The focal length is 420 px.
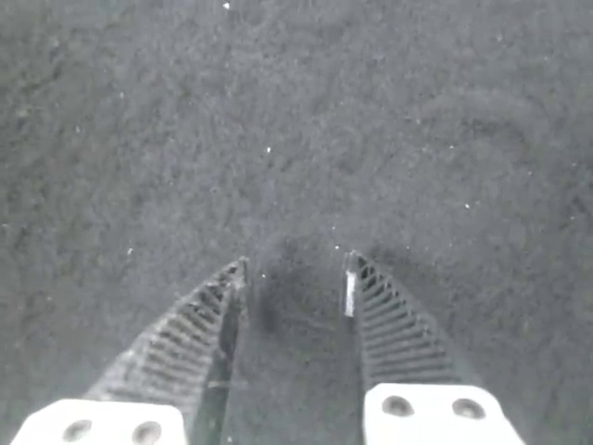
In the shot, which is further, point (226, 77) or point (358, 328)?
point (226, 77)

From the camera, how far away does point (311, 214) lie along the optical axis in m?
0.131

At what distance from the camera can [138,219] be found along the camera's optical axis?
5.16 inches

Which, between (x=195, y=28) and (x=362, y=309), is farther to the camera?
(x=195, y=28)

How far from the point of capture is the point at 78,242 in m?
0.131

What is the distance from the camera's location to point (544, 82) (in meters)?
0.133

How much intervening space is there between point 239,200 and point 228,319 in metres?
0.041

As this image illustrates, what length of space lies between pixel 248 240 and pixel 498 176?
8.1 cm

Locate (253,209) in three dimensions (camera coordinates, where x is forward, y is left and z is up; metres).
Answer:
(0.131, 0.012, 0.002)

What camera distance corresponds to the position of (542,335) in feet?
0.429

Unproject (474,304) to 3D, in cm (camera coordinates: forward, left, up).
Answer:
(13.1, -5.7, -2.7)

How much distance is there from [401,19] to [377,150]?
1.65 inches

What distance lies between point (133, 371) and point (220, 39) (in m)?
0.098

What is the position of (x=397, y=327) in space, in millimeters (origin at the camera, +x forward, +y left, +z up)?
(97, -25, -26)

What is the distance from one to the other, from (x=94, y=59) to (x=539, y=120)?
0.140 m

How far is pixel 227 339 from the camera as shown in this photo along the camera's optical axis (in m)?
0.101

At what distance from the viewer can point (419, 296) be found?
13.1 centimetres

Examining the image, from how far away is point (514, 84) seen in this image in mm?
132

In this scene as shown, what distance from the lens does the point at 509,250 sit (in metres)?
0.131

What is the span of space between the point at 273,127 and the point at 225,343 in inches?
2.63

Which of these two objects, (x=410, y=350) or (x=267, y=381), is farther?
(x=267, y=381)
